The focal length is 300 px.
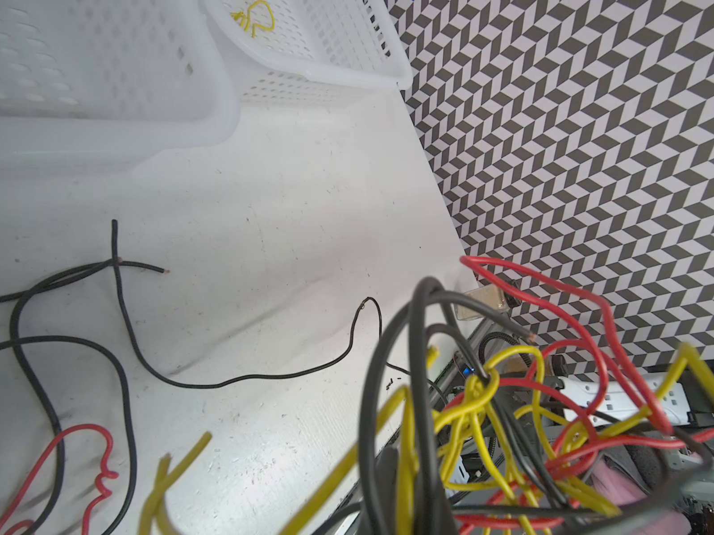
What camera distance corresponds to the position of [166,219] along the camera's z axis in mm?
276

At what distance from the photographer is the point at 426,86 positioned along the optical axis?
0.639 metres

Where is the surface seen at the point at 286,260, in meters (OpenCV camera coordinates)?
(-0.072, -0.005, 0.335)

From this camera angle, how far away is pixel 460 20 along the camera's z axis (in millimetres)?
571

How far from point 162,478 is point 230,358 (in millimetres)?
85

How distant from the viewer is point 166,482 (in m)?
0.211

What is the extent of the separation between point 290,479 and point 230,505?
5.0 centimetres

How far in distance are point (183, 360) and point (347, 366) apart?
0.518 ft

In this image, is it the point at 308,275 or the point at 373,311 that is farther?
the point at 373,311

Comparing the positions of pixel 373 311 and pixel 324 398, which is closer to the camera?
pixel 324 398

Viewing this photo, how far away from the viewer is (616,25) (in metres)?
0.433

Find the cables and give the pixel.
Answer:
(515, 417)

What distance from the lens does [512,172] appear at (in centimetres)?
57.5

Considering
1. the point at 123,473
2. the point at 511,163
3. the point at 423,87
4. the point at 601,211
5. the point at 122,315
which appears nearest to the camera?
the point at 123,473

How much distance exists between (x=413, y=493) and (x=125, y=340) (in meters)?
0.239

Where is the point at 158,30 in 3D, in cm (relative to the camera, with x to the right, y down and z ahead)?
(-13.1, -14.8, 23.4)

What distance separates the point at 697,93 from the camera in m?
0.389

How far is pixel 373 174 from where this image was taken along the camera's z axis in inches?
18.96
